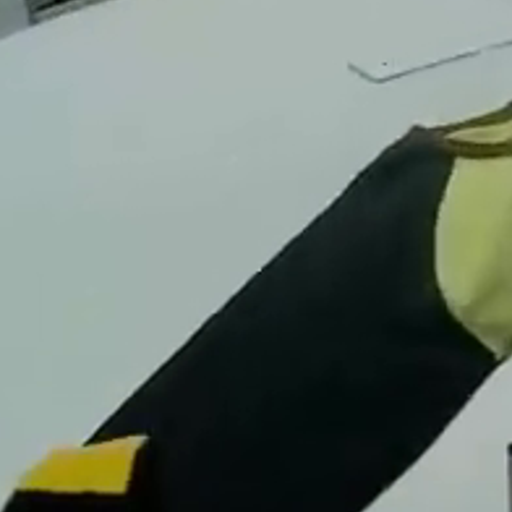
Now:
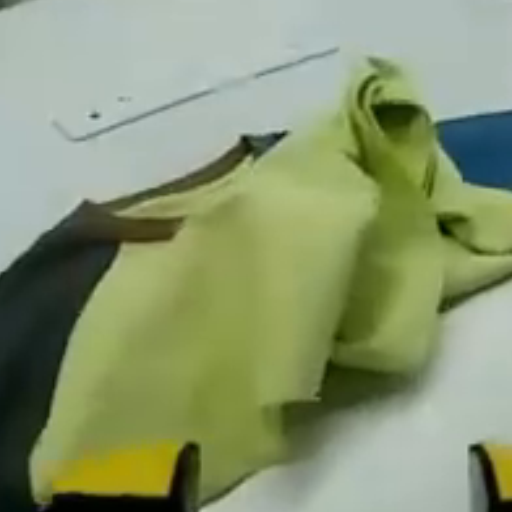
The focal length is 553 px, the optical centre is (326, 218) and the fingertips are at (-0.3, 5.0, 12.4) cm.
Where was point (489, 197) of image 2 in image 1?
out of view
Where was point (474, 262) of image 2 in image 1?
out of view
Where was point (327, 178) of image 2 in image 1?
out of view
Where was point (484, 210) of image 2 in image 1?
out of view
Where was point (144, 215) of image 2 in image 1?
[465, 139]
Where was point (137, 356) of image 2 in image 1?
out of view
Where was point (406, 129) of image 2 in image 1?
out of view
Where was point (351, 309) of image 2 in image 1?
out of view
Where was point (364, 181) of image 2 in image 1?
out of view
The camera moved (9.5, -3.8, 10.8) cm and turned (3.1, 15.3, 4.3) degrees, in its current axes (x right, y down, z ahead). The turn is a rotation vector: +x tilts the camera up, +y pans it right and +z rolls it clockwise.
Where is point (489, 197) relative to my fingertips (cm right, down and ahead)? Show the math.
Same point in image 1: out of view, so can't triangulate
Depth: about 30.4 cm
Right of the camera: about 9.3 cm
Down from the camera: about -1.2 cm
From the fingertips = (right, down, depth) - fingertips = (9.3, -1.2, 30.4) - (-0.3, 5.0, 12.4) = (9.6, -6.2, 18.0) cm
Between the fingers? no
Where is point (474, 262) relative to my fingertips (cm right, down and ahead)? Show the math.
Same point in image 1: out of view, so can't triangulate
Depth: about 27.5 cm
Right of the camera = (x - centre x) * depth / focal length = (474 - 326) * 27.5 / 553 = 7.4 cm
Down from the camera = (y - centre y) * depth / focal length = (262 - 218) * 27.5 / 553 = 2.2 cm
From the fingertips = (right, down, depth) - fingertips = (7.4, 2.2, 27.5) - (-0.3, 5.0, 12.4) = (7.7, -2.8, 15.1) cm
Between the fingers? no
